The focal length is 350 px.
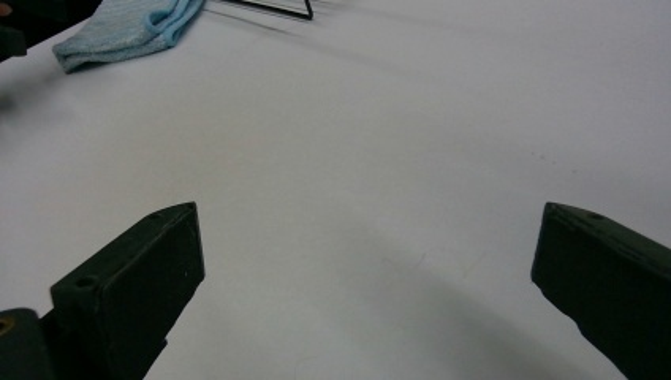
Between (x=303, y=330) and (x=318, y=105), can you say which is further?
(x=318, y=105)

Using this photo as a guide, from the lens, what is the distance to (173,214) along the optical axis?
83mm

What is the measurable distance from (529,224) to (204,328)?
153 millimetres

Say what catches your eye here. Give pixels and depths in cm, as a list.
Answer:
- cloth [127,32]: 38.1 cm

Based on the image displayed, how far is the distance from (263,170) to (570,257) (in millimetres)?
168

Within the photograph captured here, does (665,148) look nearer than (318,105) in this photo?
Yes

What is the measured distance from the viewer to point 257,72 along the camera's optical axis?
0.947ft

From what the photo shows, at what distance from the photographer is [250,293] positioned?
0.529 feet

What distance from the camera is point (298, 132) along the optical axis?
0.744ft

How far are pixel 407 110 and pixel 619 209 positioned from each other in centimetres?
11.8

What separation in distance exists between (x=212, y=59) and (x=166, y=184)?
6.11 inches

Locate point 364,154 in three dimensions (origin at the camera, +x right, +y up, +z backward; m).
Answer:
(0.017, 0.021, -0.200)

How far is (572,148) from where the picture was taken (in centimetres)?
16.9

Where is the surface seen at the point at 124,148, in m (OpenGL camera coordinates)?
(-0.164, 0.032, -0.266)

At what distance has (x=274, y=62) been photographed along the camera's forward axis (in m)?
0.29

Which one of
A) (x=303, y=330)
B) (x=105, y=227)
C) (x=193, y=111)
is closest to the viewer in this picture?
(x=303, y=330)

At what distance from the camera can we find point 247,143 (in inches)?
9.15

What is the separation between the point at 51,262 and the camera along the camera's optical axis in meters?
0.21
